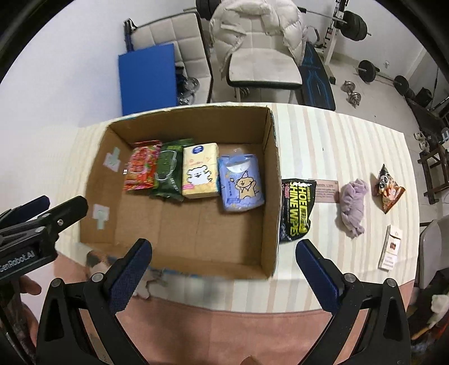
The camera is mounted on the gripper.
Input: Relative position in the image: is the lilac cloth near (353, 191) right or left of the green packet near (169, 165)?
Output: right
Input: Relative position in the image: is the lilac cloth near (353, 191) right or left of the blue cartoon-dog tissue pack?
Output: right
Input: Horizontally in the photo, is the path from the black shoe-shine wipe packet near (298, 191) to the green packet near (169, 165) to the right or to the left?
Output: left
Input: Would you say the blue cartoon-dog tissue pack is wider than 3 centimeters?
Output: yep
